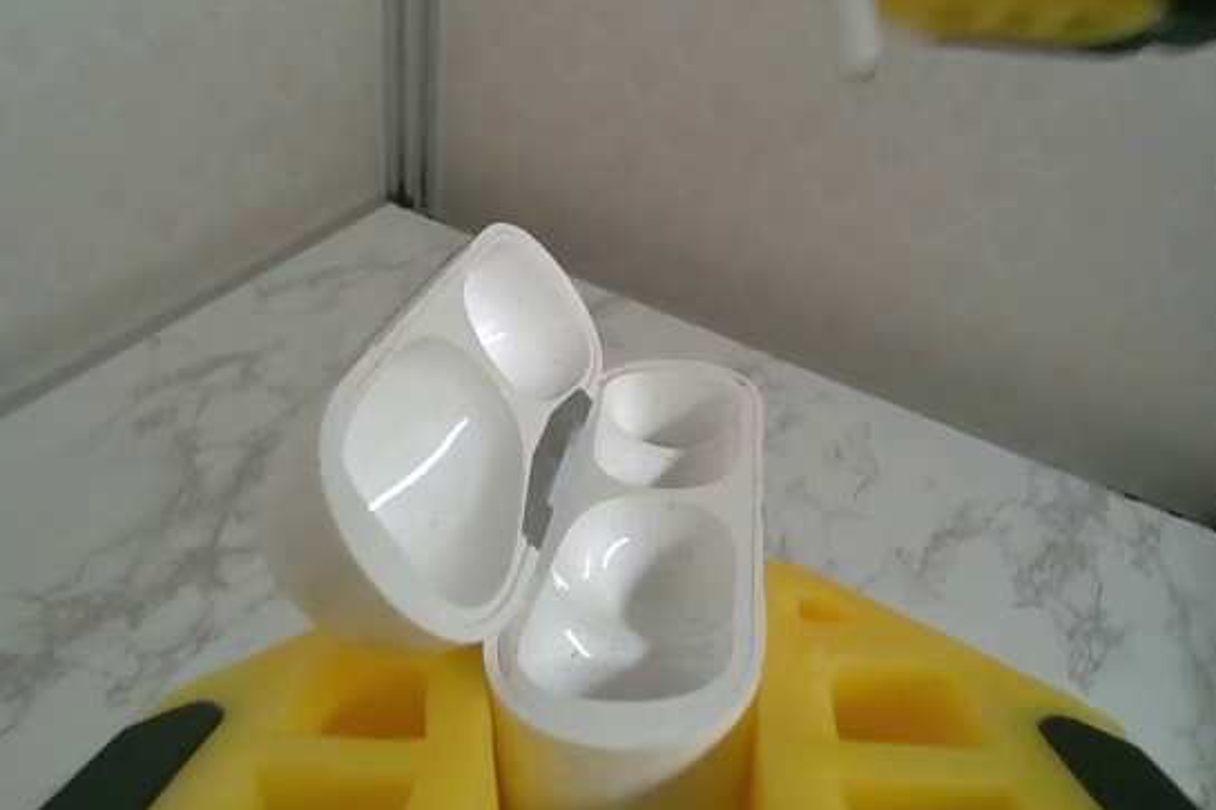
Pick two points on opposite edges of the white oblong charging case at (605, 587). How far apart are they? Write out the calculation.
True span ≈ 4.4 cm
Opposite edges: (382, 332), (746, 749)
Span in pixels = √((746 − 382)² + (749 − 332)²) = 554 px
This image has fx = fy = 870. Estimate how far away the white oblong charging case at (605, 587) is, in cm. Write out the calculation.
Depth = focal length × true span ÷ span in pixels = 870 × 4.4 ÷ 554 = 6.9 cm
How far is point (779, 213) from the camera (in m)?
0.682
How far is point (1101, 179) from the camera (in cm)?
56.8
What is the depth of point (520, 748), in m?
0.063
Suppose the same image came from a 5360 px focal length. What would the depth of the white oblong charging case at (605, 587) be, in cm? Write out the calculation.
Depth = focal length × true span ÷ span in pixels = 5360 × 4.4 ÷ 554 = 42.6 cm
